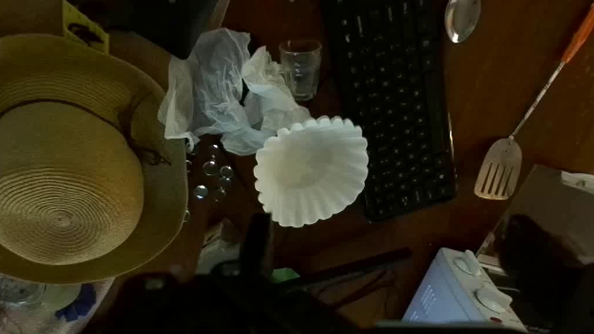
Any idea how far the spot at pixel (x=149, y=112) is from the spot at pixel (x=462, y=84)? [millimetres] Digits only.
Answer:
409
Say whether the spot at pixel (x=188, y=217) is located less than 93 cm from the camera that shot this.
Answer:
Yes
